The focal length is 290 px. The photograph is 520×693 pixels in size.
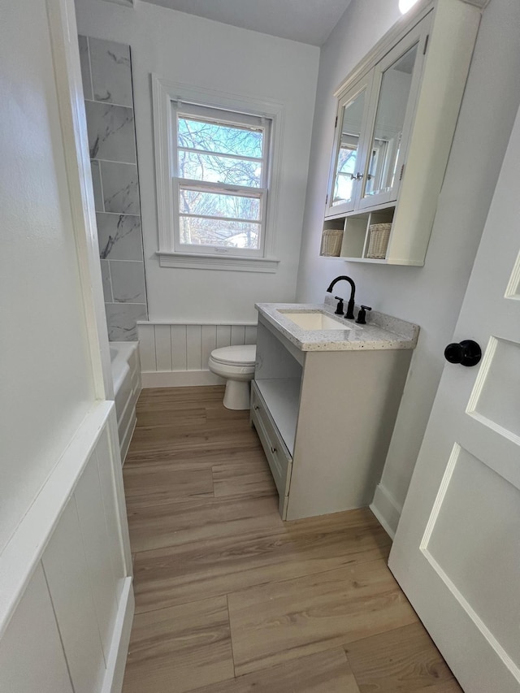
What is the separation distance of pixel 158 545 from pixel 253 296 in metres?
1.85

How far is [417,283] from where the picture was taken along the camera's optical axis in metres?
1.19

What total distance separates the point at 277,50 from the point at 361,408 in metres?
2.42

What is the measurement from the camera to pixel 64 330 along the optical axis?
0.61m

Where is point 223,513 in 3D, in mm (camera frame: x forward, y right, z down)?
(1388, -179, 806)

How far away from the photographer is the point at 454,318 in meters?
1.01

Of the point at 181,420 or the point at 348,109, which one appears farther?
the point at 181,420

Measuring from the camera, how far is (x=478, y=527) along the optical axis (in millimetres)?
809

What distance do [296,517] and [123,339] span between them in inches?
71.8

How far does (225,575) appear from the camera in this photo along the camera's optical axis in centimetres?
113

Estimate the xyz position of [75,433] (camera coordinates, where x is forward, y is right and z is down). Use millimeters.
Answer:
(644, -413, 195)

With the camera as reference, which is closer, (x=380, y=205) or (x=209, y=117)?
(x=380, y=205)

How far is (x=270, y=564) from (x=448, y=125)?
179 centimetres

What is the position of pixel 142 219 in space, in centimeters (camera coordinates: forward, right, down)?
(211, -86, -93)

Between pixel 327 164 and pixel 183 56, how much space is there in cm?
115

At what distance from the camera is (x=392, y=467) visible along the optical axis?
1.35m

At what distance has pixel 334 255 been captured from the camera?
1.66 meters

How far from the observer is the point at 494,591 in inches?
30.2

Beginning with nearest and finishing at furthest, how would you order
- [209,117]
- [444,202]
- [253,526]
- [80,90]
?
[80,90]
[444,202]
[253,526]
[209,117]

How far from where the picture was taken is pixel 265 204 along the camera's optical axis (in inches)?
90.5

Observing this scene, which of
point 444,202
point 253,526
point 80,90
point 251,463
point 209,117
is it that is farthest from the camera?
point 209,117

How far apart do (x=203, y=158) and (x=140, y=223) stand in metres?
0.68

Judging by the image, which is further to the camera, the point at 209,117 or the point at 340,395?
the point at 209,117
